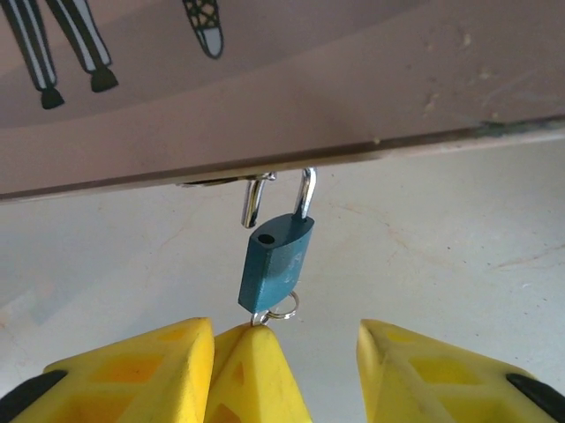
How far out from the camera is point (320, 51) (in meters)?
0.042

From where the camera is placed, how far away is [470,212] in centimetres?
12.9

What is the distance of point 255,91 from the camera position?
48 mm

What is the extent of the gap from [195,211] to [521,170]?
142mm

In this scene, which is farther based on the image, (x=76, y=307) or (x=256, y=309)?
(x=76, y=307)

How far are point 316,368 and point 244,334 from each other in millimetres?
109

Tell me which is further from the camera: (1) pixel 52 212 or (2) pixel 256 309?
(1) pixel 52 212

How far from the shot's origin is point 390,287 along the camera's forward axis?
157 mm

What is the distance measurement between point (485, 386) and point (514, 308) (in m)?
0.099

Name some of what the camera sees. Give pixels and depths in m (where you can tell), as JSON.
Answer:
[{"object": "pink picture box", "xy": [266, 98], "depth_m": 0.048}, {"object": "key ring", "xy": [284, 308]}, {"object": "small blue padlock", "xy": [275, 259], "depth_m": 0.096}]

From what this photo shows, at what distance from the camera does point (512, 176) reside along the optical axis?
0.390 feet

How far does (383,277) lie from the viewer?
15.6 cm

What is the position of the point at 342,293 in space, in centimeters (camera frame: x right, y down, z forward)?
(3.0, 4.0, 16.8)

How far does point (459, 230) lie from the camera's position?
0.134m

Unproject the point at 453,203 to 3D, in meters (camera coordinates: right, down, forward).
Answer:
(0.065, -0.003, 0.130)

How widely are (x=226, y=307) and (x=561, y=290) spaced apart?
159 mm

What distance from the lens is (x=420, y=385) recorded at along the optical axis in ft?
0.203

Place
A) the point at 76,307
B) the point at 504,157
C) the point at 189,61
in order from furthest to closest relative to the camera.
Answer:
the point at 76,307
the point at 504,157
the point at 189,61
